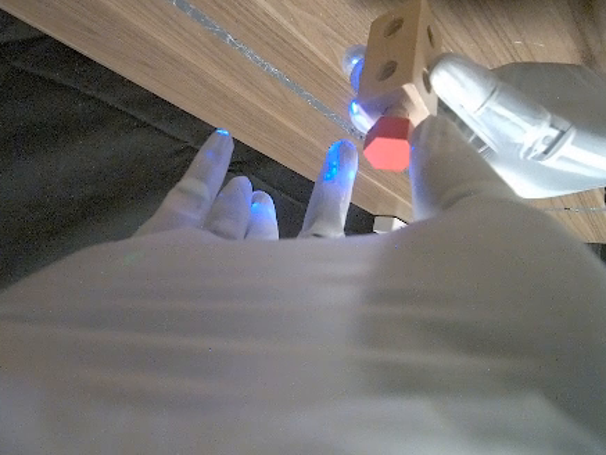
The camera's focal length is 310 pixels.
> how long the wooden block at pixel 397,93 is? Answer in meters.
0.056 m
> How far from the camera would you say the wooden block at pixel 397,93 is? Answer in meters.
0.145 m
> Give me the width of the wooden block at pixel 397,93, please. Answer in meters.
0.031 m
